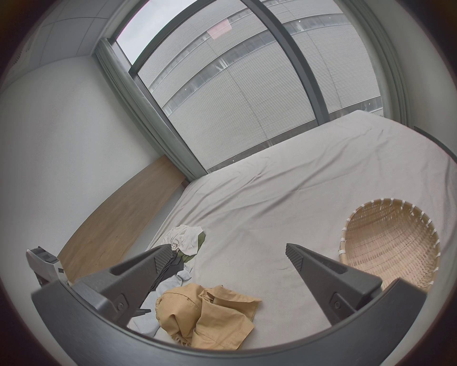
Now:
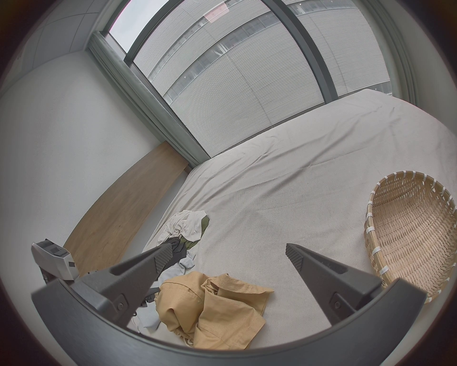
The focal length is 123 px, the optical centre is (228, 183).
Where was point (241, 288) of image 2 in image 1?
[234, 297]
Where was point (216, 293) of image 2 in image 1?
[211, 302]
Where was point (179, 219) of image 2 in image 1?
[176, 234]
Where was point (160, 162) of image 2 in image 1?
[158, 176]
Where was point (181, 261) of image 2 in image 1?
[179, 274]
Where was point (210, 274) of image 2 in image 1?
[206, 285]
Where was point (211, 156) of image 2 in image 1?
[207, 172]
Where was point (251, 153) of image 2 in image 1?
[246, 173]
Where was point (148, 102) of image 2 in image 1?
[150, 116]
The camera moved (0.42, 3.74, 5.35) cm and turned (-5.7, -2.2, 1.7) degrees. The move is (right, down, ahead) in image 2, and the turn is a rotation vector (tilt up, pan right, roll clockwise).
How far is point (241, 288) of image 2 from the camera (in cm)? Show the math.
Same point in image 1: (234, 297)
Lens distortion: too large to triangulate
Depth by eye: about 21.2 cm
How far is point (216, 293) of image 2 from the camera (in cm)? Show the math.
Same point in image 1: (211, 302)
Lens distortion: too large to triangulate
Depth by eye: about 22.2 cm
